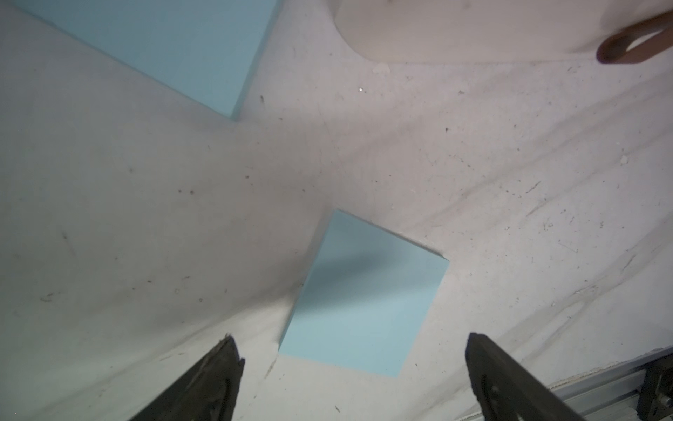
- the blue sticky note at [372, 282] left-right relation to gripper: right
- fingertip plane to the blue sticky note at [372, 282]: 41 mm
